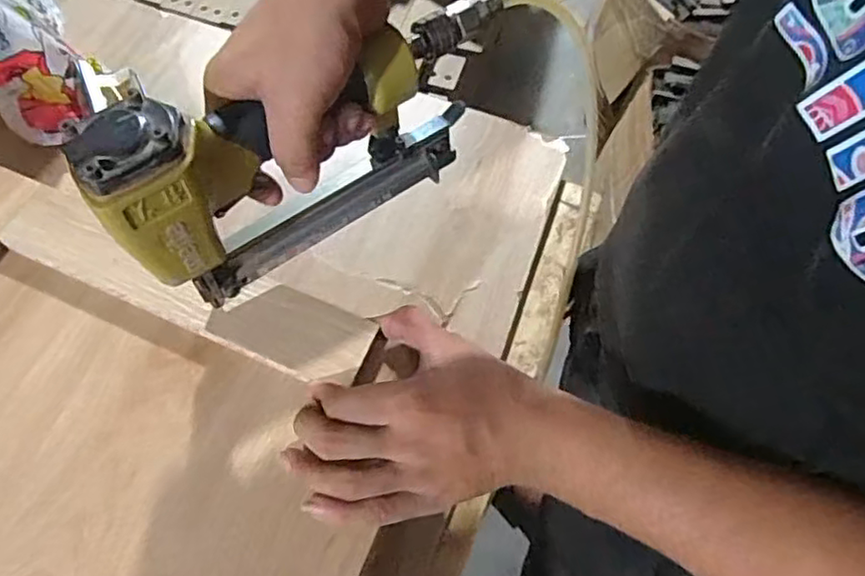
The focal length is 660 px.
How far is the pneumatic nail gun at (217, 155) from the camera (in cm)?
41.0
